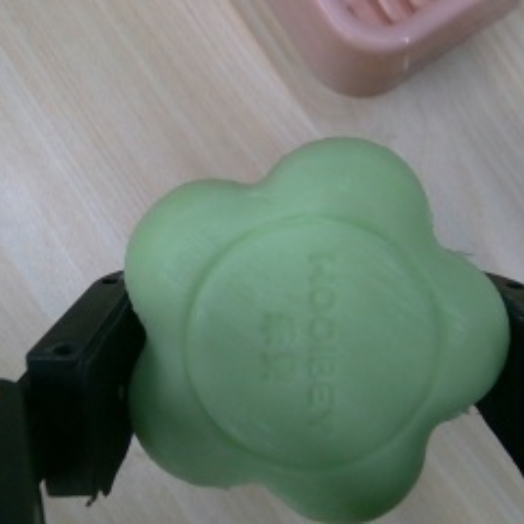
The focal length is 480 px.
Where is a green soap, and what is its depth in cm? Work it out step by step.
Location: (326, 326)
Edges: (190, 184), (406, 492)
Apparent span = √((406 − 190)² + (492 − 184)²) = 376 px
True span ≈ 5.8 cm
Distance from the camera = focal length × true span ÷ apparent span = 480 × 5.8 ÷ 376 = 7.4 cm
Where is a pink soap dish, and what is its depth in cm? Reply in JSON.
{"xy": [365, 40], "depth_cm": 13.5}
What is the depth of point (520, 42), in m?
0.16
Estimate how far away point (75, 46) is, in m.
0.17
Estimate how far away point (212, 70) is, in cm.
16.8
